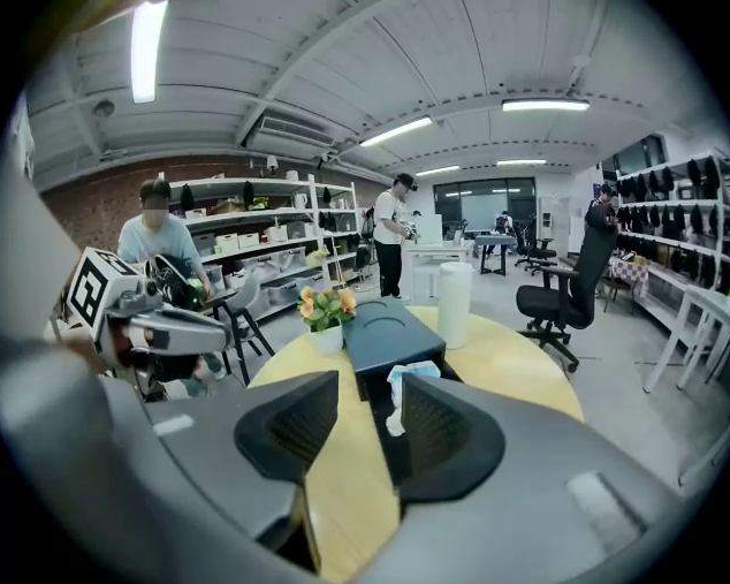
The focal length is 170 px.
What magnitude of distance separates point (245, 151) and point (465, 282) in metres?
3.336

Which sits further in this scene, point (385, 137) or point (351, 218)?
point (351, 218)

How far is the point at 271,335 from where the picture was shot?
1849 mm

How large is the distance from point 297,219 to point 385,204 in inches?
62.37

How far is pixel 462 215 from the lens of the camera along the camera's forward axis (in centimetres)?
438.4

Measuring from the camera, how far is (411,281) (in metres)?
1.730

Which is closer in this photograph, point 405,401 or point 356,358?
point 405,401

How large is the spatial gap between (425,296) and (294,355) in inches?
90.14

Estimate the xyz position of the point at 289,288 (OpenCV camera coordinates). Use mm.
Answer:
(-1044, -45, 2295)

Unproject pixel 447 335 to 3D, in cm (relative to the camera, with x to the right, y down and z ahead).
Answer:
(16.5, 8.9, 32.4)

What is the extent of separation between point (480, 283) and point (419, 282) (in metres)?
1.033

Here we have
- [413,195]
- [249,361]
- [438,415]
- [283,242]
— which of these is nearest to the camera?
[438,415]

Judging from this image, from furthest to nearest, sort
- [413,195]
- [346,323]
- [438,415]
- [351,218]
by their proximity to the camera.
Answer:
[413,195] → [351,218] → [346,323] → [438,415]

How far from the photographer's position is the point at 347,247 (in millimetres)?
3315

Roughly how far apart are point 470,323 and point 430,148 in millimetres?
4620

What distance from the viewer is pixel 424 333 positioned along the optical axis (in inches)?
11.34

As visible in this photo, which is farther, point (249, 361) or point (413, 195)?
point (413, 195)

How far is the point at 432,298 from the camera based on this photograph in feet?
7.644

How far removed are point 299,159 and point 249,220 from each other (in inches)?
64.55

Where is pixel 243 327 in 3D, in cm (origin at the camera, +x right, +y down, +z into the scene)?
(-87.3, 26.0, 109.6)

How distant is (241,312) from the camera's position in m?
1.003

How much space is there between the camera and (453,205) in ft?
14.550

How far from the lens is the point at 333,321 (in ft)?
1.151
